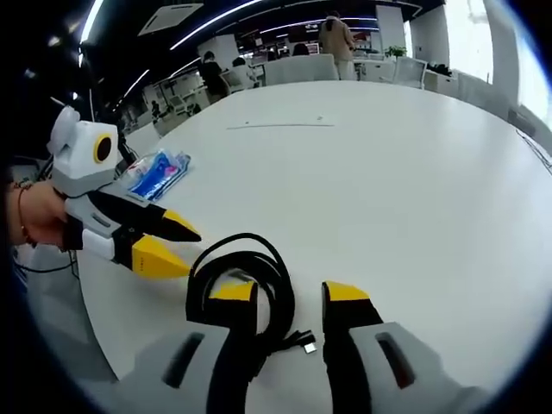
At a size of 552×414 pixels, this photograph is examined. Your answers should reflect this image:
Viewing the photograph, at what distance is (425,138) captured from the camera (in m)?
0.265

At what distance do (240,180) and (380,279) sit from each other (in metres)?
0.227

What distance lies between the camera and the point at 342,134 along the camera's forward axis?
1.030 ft

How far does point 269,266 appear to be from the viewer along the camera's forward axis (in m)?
0.153

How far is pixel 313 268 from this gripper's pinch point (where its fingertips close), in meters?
0.030

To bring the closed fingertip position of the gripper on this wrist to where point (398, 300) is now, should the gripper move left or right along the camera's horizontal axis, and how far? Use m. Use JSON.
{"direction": "right", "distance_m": 0.083}

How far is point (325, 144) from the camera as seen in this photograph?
11.65 inches

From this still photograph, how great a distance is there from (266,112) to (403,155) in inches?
15.78

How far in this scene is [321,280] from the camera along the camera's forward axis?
14.4cm

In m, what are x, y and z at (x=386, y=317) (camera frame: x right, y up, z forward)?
(0.081, -0.093, 0.106)

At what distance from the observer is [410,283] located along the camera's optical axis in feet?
0.388

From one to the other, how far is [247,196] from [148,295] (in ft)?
0.626

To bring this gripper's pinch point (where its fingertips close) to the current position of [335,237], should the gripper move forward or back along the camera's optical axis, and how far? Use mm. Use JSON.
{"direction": "forward", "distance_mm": 43}

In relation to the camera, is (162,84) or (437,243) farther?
(162,84)

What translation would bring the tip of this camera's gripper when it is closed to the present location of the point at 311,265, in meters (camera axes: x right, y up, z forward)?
(0.013, -0.002, 0.028)

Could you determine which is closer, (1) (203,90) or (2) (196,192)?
(2) (196,192)

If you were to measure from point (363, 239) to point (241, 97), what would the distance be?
889 mm

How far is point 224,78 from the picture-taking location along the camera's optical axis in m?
2.526

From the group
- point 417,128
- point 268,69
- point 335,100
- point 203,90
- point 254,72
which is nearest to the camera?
point 417,128

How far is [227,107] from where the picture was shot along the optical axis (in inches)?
27.45

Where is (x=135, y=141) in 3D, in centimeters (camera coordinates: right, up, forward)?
(-170.0, 68.5, 146.8)

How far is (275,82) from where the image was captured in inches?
38.08

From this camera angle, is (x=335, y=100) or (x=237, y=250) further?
(x=335, y=100)

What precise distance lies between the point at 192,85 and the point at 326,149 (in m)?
5.947

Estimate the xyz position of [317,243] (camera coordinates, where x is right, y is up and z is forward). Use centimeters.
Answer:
(3.2, -4.1, 17.1)

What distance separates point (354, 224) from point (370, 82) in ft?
2.751

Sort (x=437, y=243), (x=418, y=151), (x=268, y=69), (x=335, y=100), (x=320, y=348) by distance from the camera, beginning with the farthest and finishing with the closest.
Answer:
1. (x=268, y=69)
2. (x=335, y=100)
3. (x=418, y=151)
4. (x=437, y=243)
5. (x=320, y=348)
